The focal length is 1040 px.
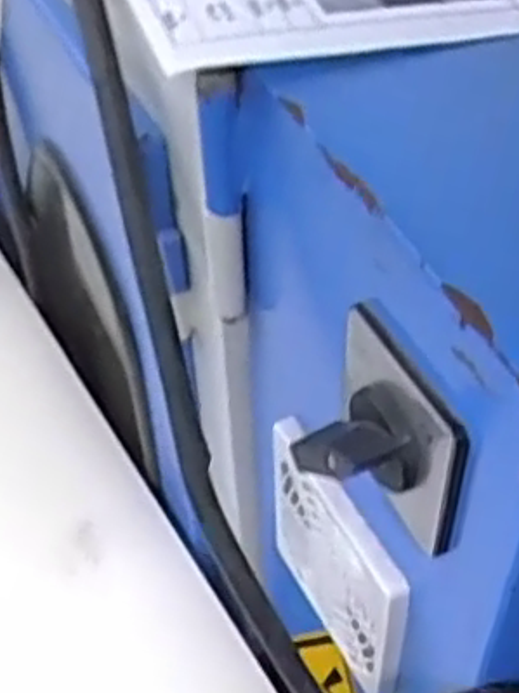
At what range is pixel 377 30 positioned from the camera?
357 mm

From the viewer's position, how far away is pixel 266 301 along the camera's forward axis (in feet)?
1.44

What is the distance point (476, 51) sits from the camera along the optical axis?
363 mm

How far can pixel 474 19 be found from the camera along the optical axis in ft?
1.20

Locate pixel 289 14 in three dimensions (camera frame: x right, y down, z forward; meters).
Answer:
(0.011, -0.108, 0.367)

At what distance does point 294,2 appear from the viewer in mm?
374

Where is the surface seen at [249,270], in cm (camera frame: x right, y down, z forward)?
(-0.4, -2.9, 42.8)

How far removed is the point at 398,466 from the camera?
316mm

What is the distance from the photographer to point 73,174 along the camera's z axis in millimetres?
575

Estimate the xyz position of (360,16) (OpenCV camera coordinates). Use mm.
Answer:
(34, -107, 362)

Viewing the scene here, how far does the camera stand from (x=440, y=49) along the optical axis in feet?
1.18

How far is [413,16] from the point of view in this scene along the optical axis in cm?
36.4
